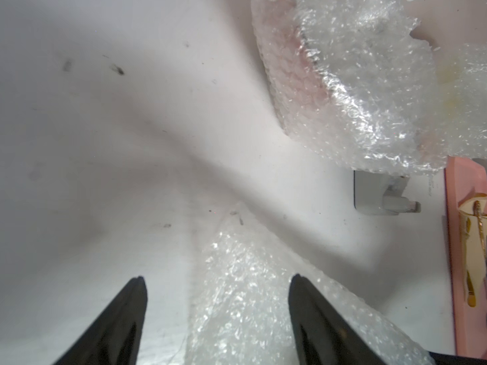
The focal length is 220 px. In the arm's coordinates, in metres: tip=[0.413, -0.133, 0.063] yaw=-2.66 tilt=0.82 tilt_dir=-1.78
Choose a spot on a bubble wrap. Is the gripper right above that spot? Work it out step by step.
Bubble wrap: at (242, 326)
Going straight down, the gripper lands at: (173, 260)
Error right in the picture ≈ 0.049 m
Error up in the picture ≈ -0.047 m
Picture right, in the arm's axes = (cos(yaw), sin(yaw)) = (cos(-2.66), sin(-2.66)) = (-0.886, -0.463)
Picture up, in the arm's axes = (-sin(yaw), cos(yaw)) = (0.463, -0.886)
Move = error right · picture right + error up · picture up = 0.049 · (-0.886, -0.463) + (-0.047) · (0.463, -0.886) = (-0.065, 0.019) m
New position = tip + move = (0.413, -0.133) + (-0.065, 0.019) = (0.348, -0.114) m
Distance to move = √((-0.065)² + 0.019²) = 0.068 m
Lined up (within 0.02 m)? 0.068 ≥ 0.02, so no
